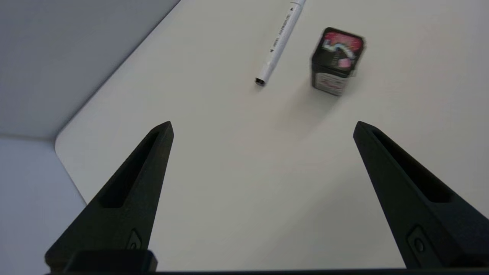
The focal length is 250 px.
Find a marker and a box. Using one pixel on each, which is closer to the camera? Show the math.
Marker: pixel (280, 41), depth ≈ 33.4 cm
Box: pixel (335, 61), depth ≈ 23.9 cm
Compare the depths: 23.9 < 33.4
Closer to the camera: box
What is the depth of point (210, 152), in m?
0.35
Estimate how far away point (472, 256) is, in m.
0.06
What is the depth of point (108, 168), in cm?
39.1
